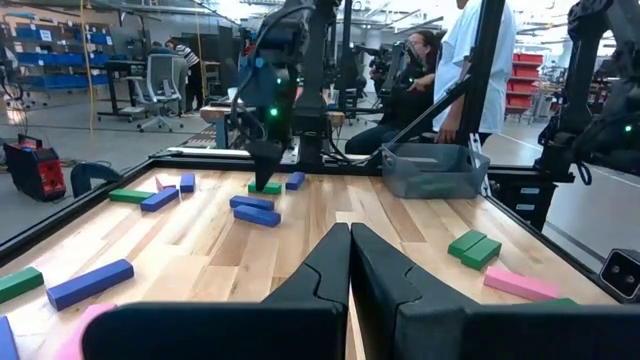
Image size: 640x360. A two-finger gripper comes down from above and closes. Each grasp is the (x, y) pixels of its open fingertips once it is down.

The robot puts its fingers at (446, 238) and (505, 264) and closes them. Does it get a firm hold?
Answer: Yes

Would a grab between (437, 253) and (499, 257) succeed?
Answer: No

